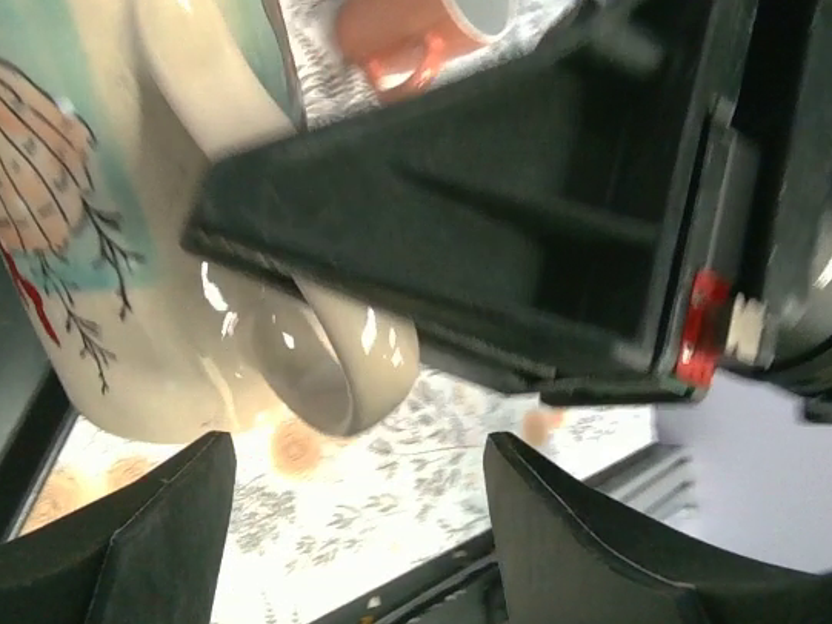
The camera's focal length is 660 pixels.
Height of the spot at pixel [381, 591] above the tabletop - 0in
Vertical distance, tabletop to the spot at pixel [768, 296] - 12in
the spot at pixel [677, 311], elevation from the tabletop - 11in
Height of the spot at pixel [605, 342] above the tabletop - 11in
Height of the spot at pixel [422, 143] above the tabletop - 10in
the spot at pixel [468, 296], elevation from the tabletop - 10in
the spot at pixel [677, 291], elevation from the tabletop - 11in
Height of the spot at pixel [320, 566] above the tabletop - 0in
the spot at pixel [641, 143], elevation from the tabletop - 11in
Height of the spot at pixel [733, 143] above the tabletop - 12in
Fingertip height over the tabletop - 9in
